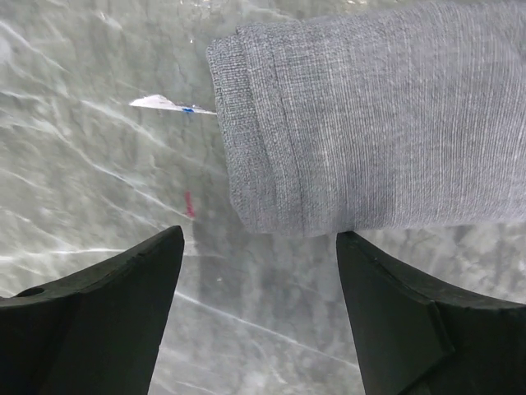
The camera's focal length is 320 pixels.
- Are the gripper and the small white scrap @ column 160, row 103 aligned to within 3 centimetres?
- no
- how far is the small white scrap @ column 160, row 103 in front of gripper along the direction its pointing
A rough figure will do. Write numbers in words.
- four centimetres
